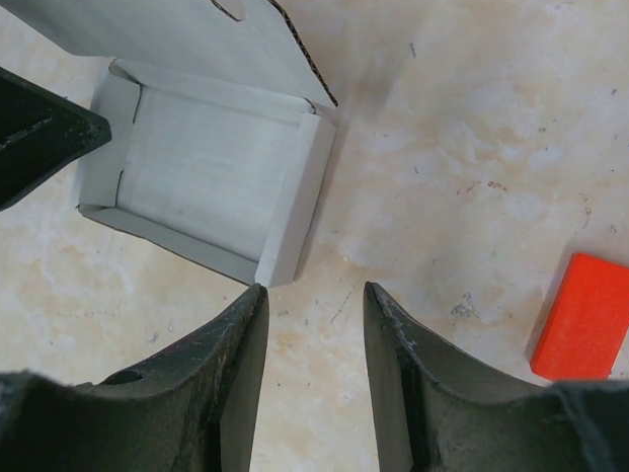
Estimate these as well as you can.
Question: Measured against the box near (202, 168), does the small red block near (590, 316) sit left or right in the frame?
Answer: right

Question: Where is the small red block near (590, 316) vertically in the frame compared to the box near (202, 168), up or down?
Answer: down

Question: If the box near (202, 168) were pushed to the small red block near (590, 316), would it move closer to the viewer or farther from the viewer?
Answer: closer

